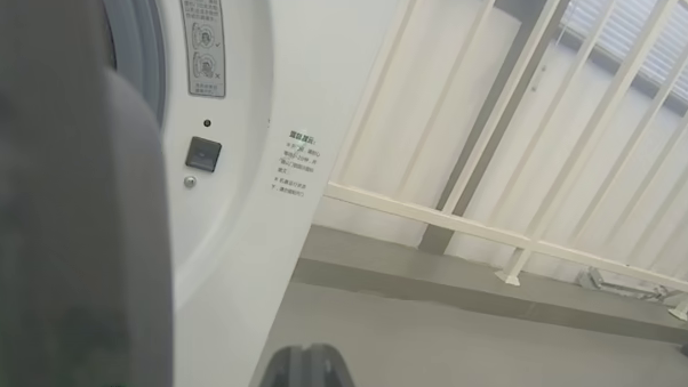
Q: What's the 3D distance the white railing at (560, 89) to the surface at (309, 287) (centimetres)? No need to be exact. Write numbers in words.
A: Eighty-one centimetres
Q: What's the depth to the surface at (557, 137) (centimetres)? No need to be exact. Write numbers in words.
A: One hundred fifty-six centimetres
Q: In this picture, how far from the camera is the white railing at (560, 89) (centimetres)? No need to be exact. Write numbers in words.
A: One hundred fifty centimetres
